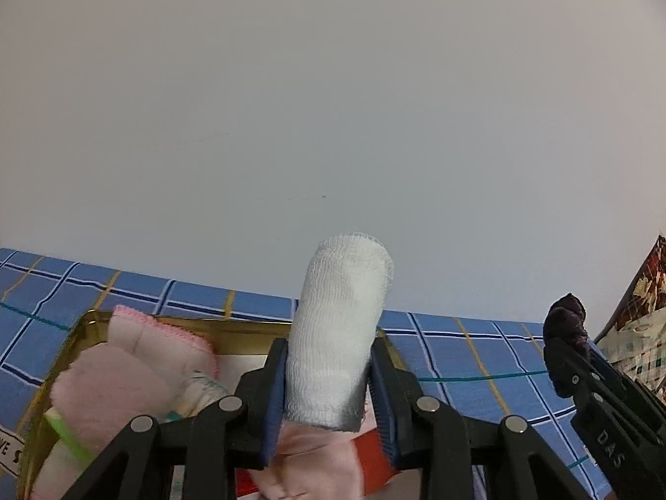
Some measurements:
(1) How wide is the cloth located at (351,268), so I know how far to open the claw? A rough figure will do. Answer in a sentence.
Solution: The cloth located at (351,268) measures 3cm across.
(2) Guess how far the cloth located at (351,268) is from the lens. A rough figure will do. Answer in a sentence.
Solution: From the viewpoint of this photo, the cloth located at (351,268) is 12cm away.
